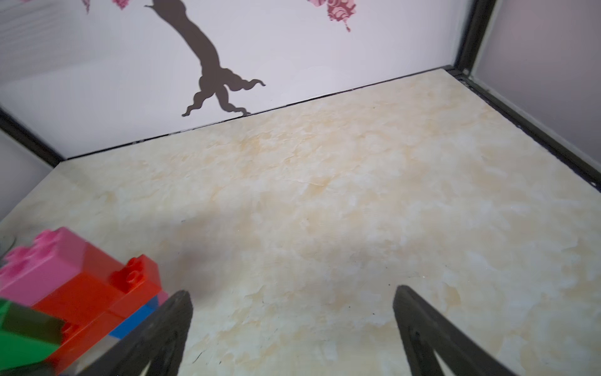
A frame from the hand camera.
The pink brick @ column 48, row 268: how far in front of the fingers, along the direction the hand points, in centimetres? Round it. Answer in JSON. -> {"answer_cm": 3}
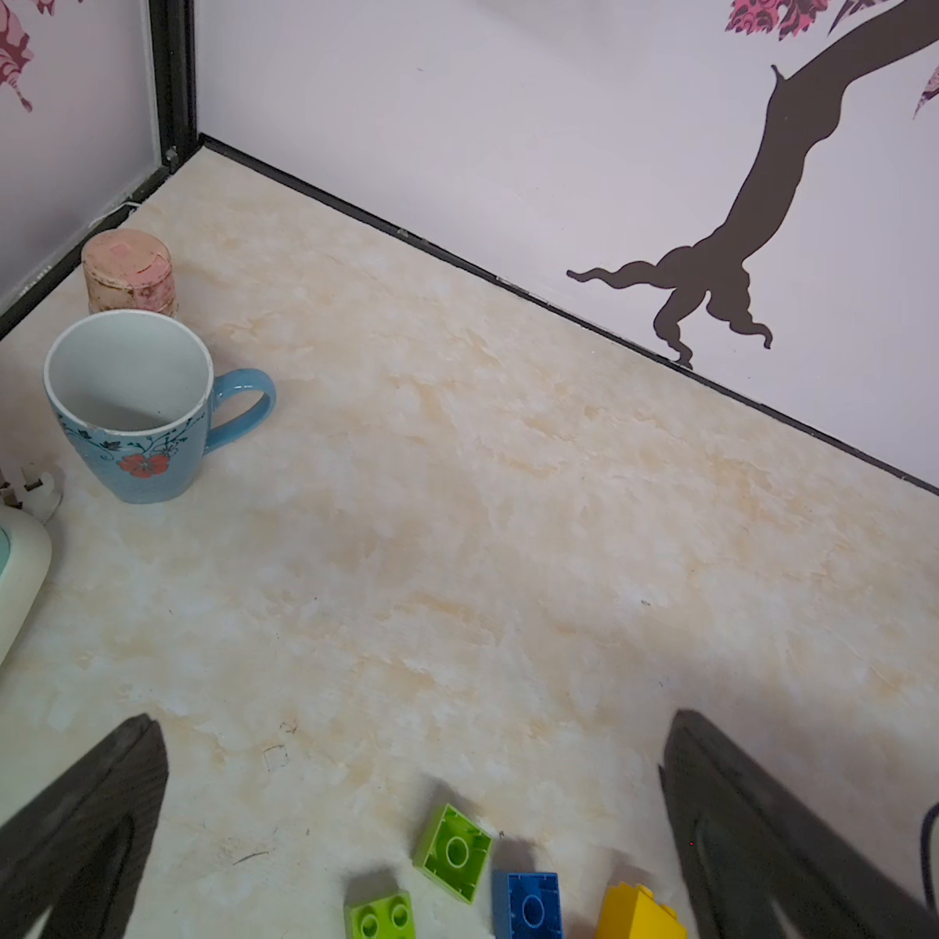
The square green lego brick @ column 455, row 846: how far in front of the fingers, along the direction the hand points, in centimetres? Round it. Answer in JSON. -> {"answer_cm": 11}
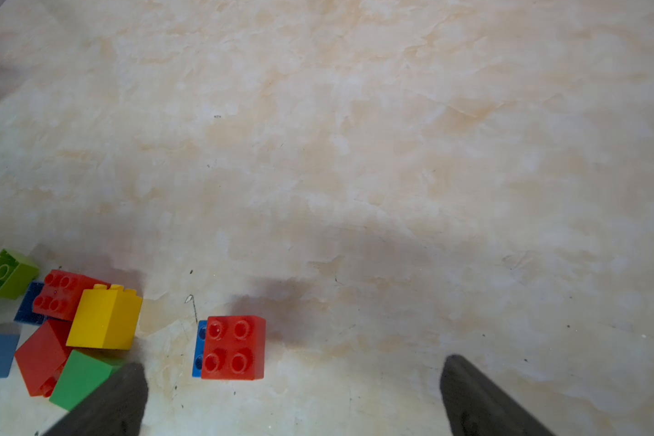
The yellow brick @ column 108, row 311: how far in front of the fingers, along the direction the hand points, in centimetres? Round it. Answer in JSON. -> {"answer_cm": 11}
